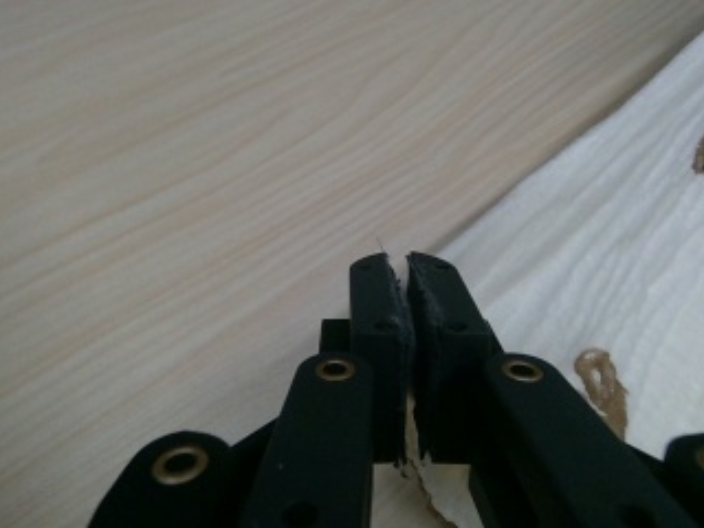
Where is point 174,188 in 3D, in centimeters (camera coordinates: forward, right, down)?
(21.4, -7.9, -3.4)

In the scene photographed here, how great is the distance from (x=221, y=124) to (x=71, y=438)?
0.504 ft

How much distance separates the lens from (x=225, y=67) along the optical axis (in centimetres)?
26.5

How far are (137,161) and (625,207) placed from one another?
22.2cm

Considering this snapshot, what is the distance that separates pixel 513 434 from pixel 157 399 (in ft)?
0.440

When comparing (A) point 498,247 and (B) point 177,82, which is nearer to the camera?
(A) point 498,247

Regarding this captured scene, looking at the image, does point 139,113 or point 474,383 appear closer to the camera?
point 474,383

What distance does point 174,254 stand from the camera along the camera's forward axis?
0.637ft

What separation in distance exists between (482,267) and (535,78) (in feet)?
0.445

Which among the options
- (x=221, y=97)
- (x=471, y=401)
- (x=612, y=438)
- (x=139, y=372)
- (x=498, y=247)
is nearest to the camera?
(x=612, y=438)

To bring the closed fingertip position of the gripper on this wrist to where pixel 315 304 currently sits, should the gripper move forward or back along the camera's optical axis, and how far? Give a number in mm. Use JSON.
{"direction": "forward", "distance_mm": 68}

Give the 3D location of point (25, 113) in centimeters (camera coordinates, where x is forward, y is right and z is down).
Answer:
(24.2, -16.6, -7.6)

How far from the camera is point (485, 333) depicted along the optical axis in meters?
0.078

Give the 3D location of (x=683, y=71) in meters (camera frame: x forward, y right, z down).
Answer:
(0.256, 0.180, -0.105)

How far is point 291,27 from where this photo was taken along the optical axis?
28.8 cm

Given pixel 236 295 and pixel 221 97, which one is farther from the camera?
pixel 221 97

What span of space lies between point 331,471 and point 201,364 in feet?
0.412

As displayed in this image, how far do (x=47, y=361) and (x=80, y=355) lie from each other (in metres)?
0.011

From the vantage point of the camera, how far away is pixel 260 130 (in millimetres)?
236

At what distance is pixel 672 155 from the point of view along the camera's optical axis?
0.735ft

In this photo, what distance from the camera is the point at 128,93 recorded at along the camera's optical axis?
25.1cm

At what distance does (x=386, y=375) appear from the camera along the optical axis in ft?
0.265

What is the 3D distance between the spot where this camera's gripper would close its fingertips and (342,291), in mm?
72

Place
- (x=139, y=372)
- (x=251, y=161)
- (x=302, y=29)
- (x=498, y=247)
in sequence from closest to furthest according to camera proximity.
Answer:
(x=139, y=372) → (x=498, y=247) → (x=251, y=161) → (x=302, y=29)

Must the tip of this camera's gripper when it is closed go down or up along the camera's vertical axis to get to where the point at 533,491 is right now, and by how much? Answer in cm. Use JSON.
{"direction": "down", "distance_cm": 1.9}

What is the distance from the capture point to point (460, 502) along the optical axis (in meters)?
0.124

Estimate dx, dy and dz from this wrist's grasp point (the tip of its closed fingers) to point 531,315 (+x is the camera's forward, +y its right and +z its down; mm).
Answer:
(64, 56, 12)
